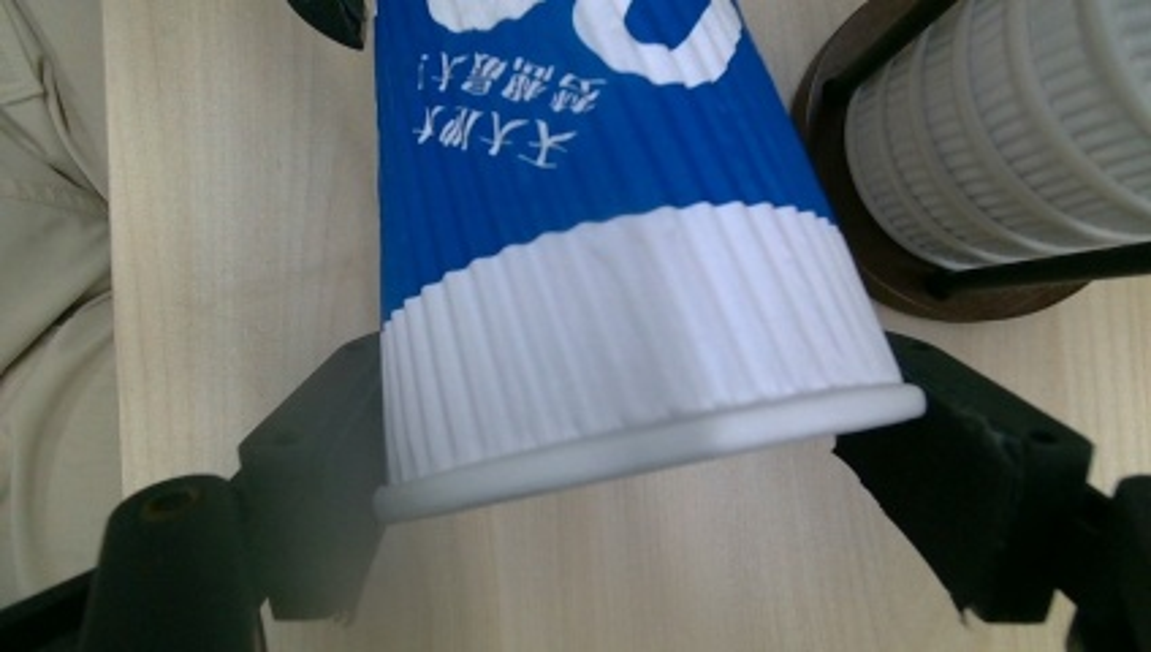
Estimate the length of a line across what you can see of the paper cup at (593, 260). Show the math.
Actual size ≈ 5.1 cm
Edges: (384, 260), (851, 260)
Apparent size = 851 − 384 = 467 px
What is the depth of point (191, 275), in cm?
17.4
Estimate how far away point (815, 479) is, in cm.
18.2
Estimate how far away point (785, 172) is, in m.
0.062
